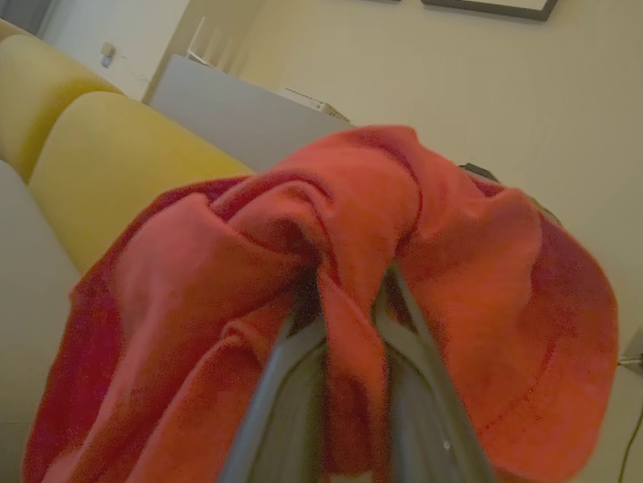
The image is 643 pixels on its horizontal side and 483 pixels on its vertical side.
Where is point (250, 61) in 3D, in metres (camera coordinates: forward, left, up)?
(1.672, 0.270, 0.685)

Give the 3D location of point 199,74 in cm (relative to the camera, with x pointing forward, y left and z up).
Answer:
(144.5, 39.8, 54.3)

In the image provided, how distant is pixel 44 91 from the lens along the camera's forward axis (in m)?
1.332

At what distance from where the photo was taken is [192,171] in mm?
856

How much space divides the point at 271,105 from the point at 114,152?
406mm

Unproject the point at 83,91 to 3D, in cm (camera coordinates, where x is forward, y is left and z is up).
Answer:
(131.1, 69.5, 43.9)

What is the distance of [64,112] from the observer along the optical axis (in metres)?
1.249

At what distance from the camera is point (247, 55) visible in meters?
1.687

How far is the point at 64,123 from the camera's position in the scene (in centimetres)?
121.4

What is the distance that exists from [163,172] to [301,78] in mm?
776

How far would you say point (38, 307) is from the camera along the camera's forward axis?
2.468ft

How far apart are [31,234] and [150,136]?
31.4 centimetres

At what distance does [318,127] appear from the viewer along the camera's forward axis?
3.480ft

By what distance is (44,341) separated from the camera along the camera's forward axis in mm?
687

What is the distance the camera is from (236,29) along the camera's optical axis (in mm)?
1644
